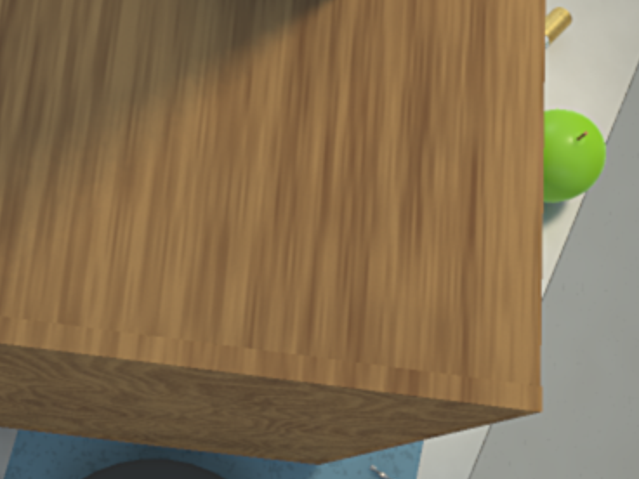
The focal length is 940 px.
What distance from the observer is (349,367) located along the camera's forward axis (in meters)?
0.350

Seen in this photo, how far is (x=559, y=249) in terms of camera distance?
74.8cm

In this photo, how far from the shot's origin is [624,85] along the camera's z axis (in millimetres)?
808

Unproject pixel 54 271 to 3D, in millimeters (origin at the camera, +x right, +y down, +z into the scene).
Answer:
(-96, 11, 331)

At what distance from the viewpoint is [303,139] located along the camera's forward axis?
1.224ft

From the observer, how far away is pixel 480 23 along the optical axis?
1.346 ft

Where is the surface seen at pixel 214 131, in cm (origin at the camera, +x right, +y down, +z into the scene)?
(-4.1, -4.2, 36.4)

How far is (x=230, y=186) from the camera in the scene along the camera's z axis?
1.178 feet

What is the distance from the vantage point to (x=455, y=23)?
407 mm

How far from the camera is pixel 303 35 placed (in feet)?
1.269

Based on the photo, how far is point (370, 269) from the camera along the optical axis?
364 mm
